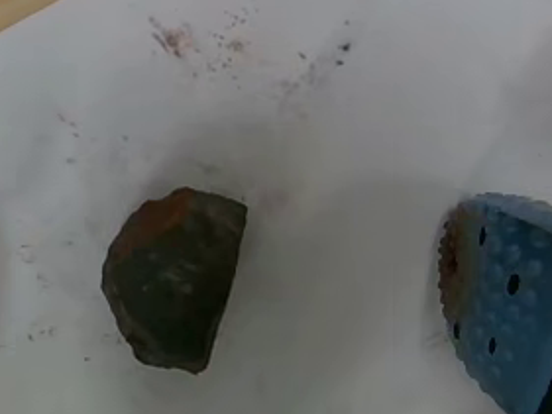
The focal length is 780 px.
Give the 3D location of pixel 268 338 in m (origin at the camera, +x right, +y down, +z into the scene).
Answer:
(-0.002, 0.022, 0.128)

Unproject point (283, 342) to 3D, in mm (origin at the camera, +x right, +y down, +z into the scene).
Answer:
(1, 22, 128)

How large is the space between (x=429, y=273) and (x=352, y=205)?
0.02 m

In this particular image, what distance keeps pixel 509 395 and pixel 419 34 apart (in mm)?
51

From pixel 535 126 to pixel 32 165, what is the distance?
0.07 metres

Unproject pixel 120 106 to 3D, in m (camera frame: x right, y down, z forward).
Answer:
(-0.022, -0.014, 0.109)

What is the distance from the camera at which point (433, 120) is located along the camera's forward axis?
0.11m

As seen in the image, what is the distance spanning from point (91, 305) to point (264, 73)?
0.155ft

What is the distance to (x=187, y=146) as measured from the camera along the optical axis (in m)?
0.11

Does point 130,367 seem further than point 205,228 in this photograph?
Yes

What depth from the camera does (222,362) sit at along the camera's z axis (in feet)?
0.42

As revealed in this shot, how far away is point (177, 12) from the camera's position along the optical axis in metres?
0.10

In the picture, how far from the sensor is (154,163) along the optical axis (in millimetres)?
113

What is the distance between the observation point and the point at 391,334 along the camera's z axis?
12.8 cm

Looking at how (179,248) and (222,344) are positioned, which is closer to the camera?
(179,248)

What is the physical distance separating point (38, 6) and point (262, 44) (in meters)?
0.03

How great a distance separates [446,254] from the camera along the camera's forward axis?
12.0 centimetres

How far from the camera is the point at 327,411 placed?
135 mm

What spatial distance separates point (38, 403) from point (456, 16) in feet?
0.30

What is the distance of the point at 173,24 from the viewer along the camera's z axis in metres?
0.10
